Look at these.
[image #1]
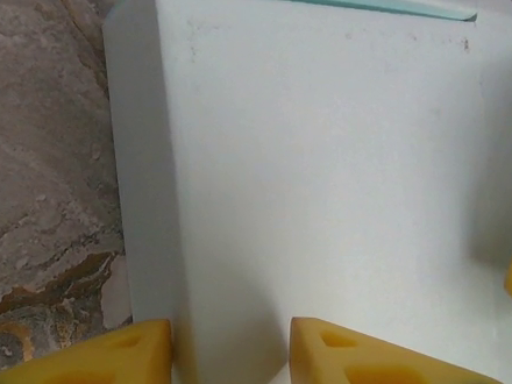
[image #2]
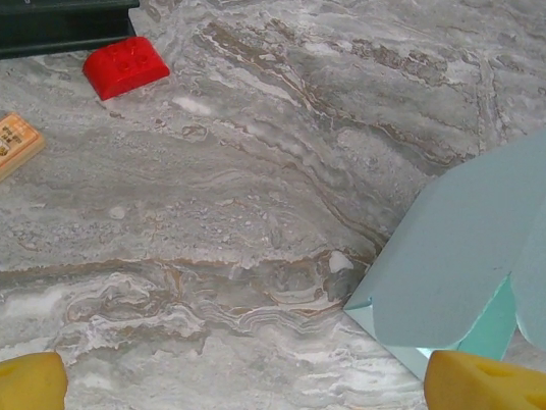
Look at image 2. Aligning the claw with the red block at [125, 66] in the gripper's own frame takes 9 cm to the left and 5 cm up.
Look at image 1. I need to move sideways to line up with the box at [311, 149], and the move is 2 cm to the right.
